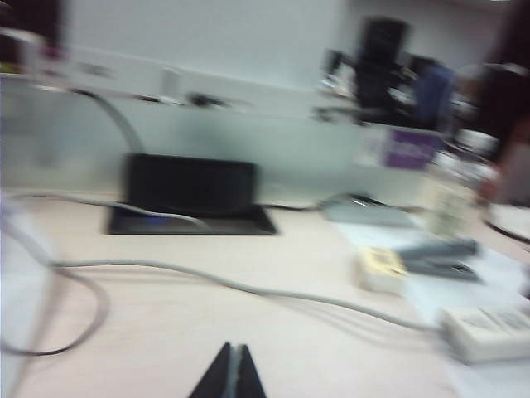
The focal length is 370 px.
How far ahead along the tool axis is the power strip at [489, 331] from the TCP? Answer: 0.216 meters from the fingertips.
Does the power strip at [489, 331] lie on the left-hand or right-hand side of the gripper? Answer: My answer: right.
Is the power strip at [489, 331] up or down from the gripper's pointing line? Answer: Go down.
